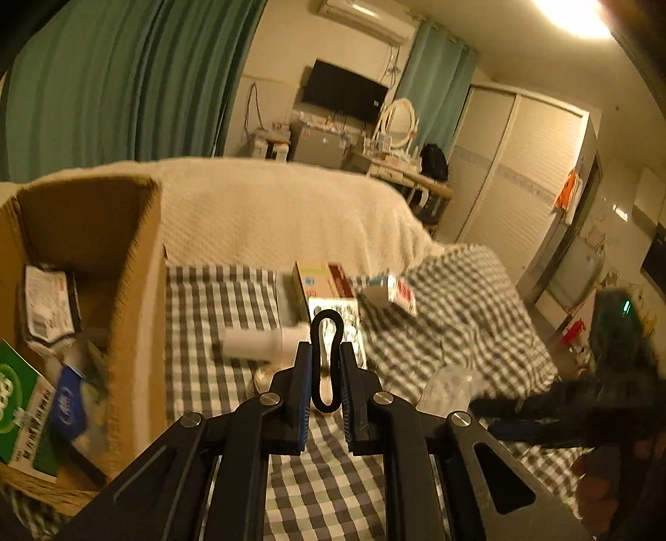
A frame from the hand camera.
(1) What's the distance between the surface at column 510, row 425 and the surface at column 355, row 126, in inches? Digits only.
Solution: 93.9
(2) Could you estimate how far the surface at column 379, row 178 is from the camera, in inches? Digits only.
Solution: 77.0
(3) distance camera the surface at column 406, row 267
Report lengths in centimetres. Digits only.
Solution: 50.2
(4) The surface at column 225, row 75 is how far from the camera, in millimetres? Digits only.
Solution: 1393
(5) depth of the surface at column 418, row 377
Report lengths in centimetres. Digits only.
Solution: 26.2
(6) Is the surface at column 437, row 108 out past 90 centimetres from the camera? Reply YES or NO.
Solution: YES
